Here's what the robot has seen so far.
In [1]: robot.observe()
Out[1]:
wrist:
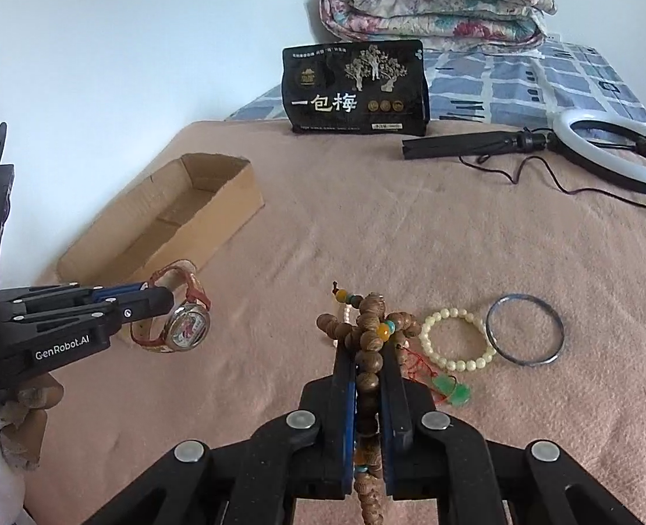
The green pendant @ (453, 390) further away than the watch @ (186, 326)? yes
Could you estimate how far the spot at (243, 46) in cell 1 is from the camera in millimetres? 822 millimetres
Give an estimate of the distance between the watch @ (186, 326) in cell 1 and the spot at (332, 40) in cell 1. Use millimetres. 1310 millimetres
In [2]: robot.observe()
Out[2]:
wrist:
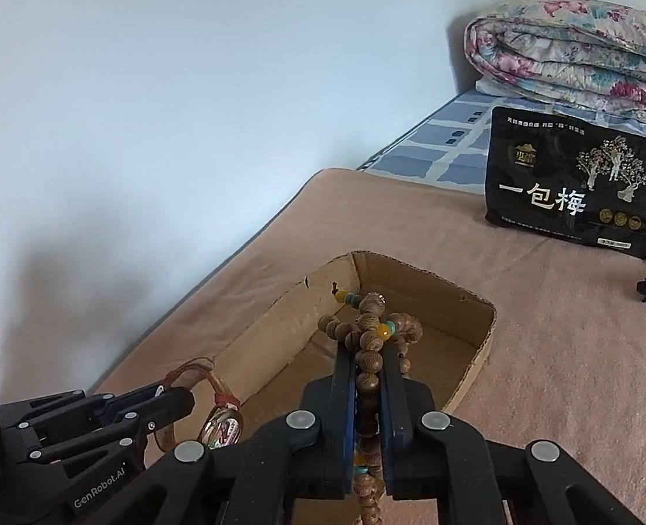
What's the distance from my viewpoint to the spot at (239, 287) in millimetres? 454 millimetres
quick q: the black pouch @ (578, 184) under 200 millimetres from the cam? no
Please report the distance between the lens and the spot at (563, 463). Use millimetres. 53 millimetres
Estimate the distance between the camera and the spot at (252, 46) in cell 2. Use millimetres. 442 millimetres
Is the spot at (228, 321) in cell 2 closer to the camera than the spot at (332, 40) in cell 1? yes
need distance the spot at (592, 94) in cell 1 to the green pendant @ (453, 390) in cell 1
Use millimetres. 822 millimetres
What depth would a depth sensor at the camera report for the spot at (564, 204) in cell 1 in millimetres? 346 millimetres
